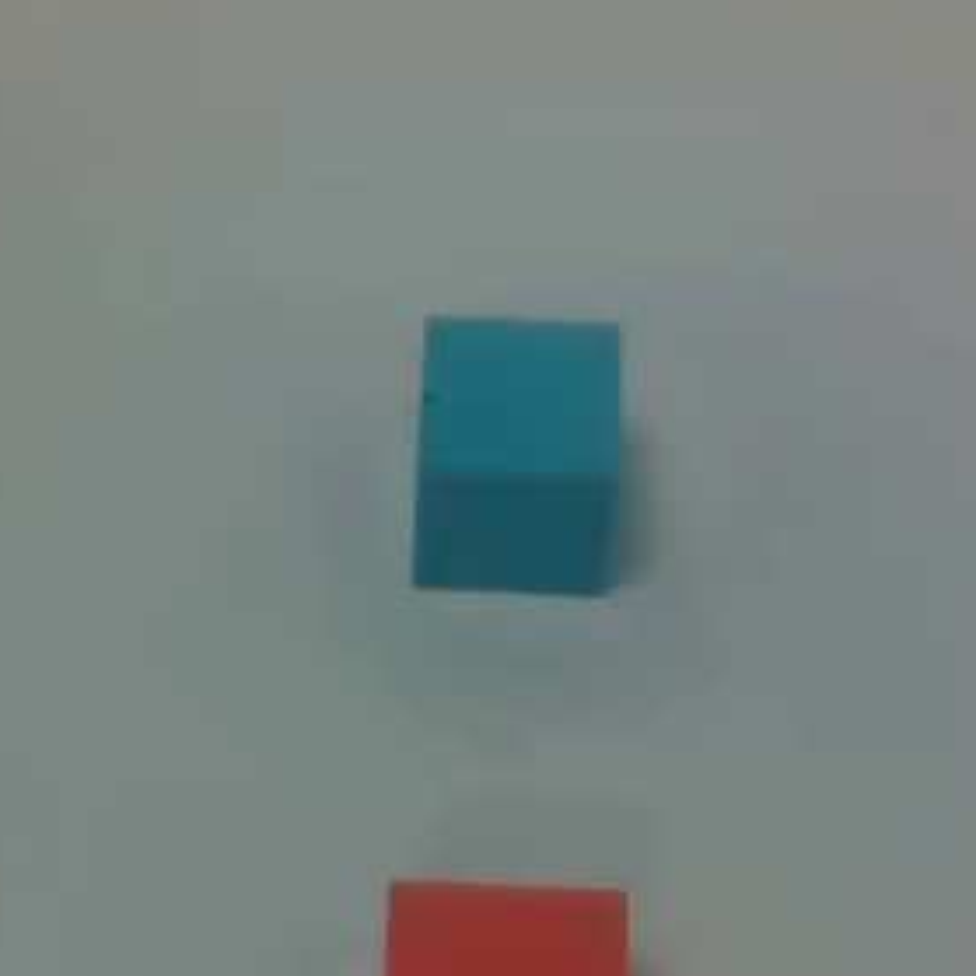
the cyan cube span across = 4 centimetres
